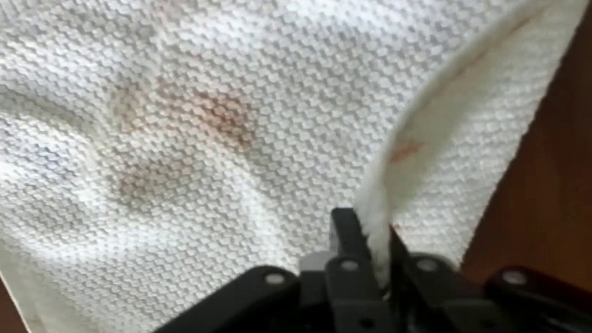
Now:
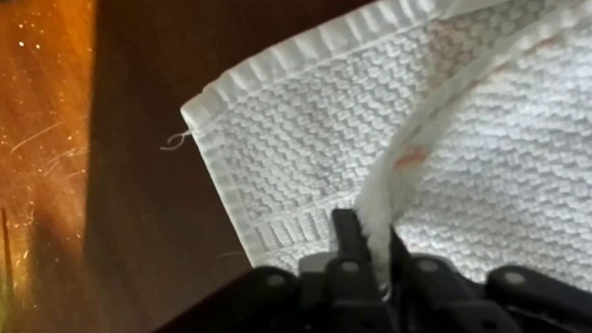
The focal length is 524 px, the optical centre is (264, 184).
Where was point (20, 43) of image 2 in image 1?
out of view
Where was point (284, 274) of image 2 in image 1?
on the gripper
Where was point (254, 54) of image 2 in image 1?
out of view
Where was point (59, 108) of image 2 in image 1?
out of view
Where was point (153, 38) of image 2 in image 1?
out of view
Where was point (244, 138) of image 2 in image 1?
out of view
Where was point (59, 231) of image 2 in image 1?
out of view
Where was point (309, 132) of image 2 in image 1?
out of view
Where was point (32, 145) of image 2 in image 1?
out of view
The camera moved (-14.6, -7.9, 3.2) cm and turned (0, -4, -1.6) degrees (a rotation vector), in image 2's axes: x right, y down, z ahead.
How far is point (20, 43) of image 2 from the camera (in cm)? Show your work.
In image 1: out of view, so can't triangulate
Depth by eye ≈ 21.7 cm
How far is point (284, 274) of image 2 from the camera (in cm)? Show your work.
In image 1: it moves with the camera, so can't triangulate
Depth by eye ≈ 12.2 cm
